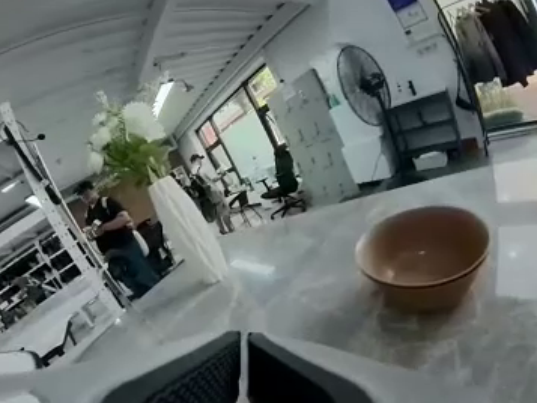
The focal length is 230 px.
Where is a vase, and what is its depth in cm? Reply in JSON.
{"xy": [191, 230], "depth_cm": 38.2}
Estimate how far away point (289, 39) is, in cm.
275.0
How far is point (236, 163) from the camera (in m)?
5.509
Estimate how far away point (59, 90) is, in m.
1.969
